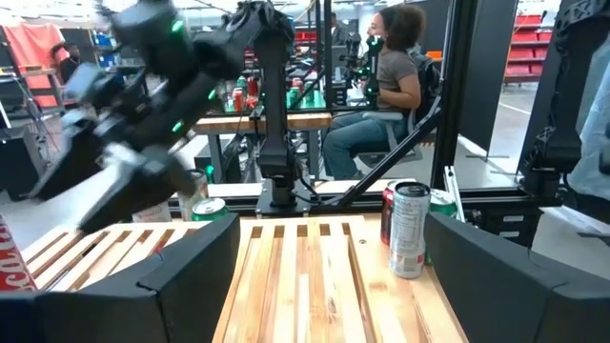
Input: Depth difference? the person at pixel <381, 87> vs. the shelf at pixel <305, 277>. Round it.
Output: 163cm
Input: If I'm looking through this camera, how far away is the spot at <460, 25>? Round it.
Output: 58cm
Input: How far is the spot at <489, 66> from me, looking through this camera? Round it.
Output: 308cm
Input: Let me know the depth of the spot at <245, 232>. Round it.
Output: 38cm
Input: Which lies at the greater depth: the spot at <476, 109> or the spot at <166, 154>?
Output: the spot at <476, 109>
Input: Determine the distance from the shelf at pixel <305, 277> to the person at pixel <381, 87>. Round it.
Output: 181cm
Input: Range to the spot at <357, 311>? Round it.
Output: 26cm
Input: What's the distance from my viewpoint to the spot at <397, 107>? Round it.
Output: 192cm
